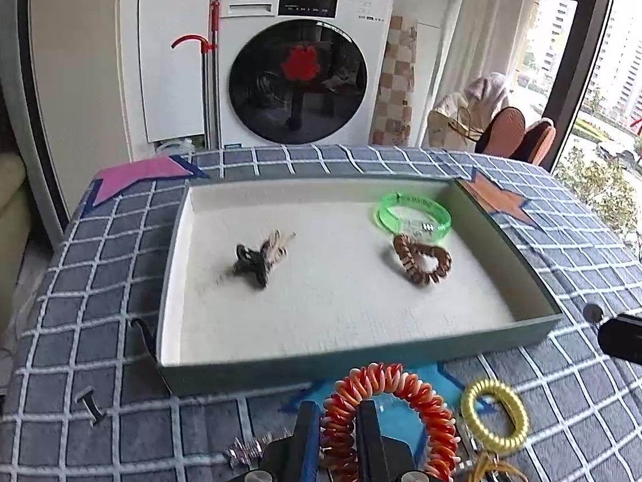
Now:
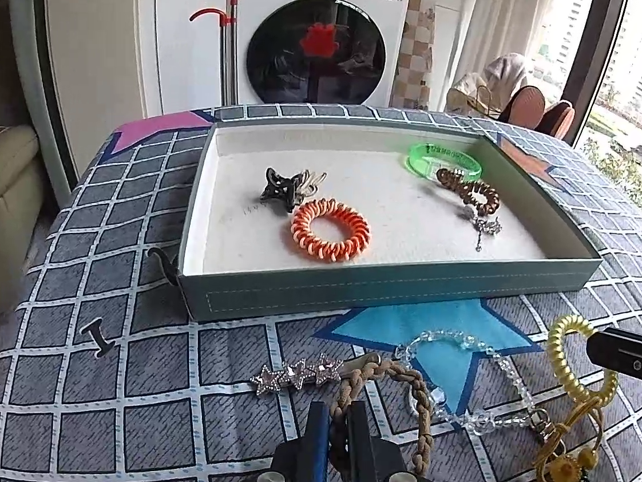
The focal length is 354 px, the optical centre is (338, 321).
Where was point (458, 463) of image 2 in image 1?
out of view
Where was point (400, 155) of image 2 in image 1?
[371, 207]
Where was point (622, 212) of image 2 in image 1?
[597, 243]
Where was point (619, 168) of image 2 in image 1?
[605, 175]
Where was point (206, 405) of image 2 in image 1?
[189, 474]
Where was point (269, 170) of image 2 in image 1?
[239, 246]
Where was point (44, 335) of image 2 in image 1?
[43, 401]
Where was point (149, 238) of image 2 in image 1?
[130, 307]
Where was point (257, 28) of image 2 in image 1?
[238, 53]
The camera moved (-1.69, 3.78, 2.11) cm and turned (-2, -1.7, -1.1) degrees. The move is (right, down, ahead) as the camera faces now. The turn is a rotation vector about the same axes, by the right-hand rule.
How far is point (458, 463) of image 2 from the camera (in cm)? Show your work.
Match in image 1: out of view, so can't triangulate
Estimated depth ≈ 15.2 cm
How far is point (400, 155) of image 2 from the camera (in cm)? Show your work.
Match in image 1: (371, 207)
Lens distortion: too large to triangulate
Estimated depth ≈ 33.3 cm
